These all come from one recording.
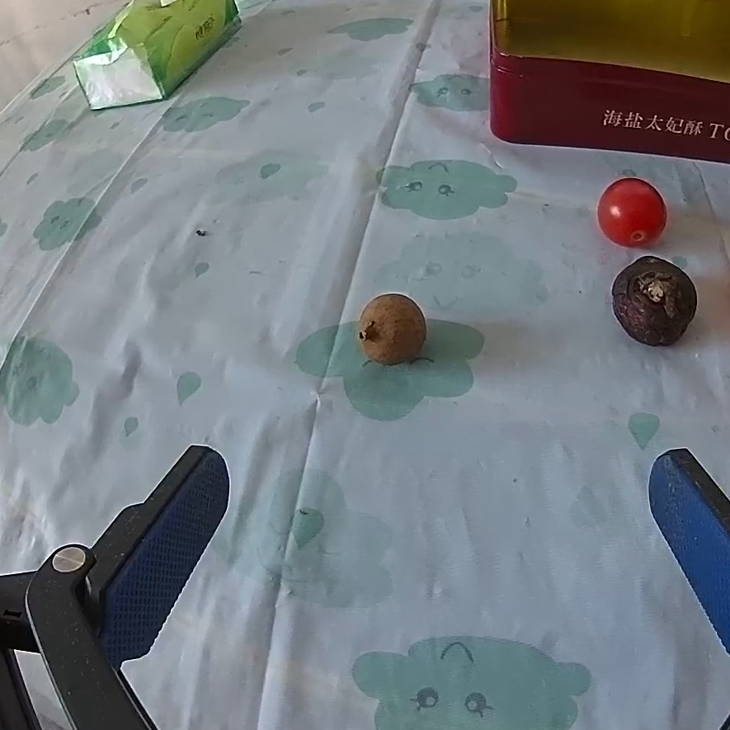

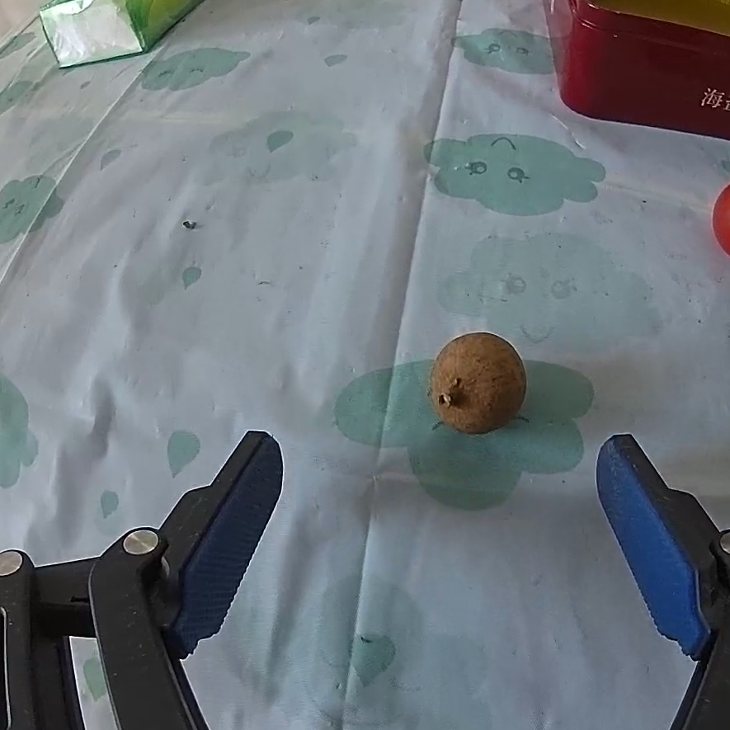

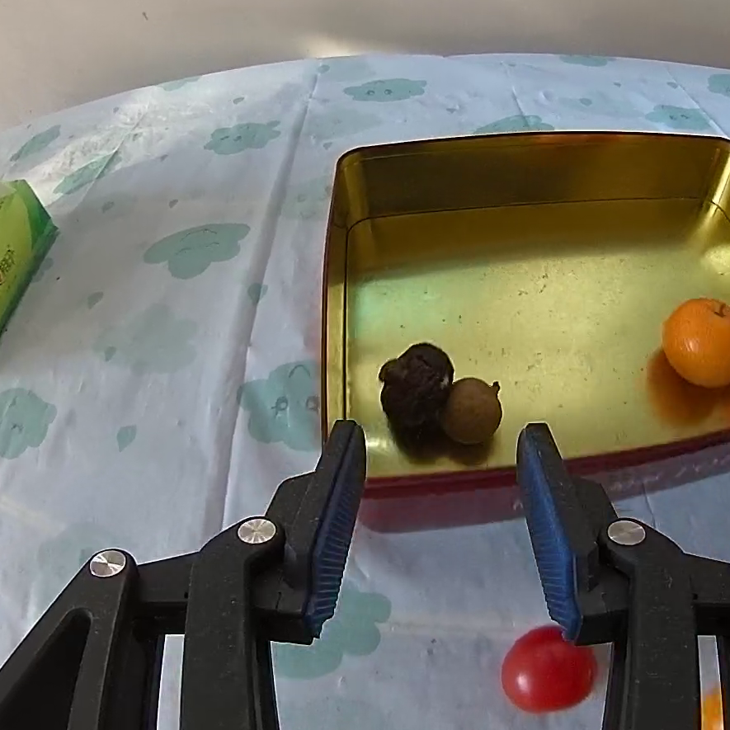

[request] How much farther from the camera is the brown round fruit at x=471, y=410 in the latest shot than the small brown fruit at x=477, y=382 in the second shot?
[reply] 0.068 m
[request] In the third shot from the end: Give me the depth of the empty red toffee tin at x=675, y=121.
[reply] about 0.232 m
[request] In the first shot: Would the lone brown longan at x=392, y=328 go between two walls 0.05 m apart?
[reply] yes
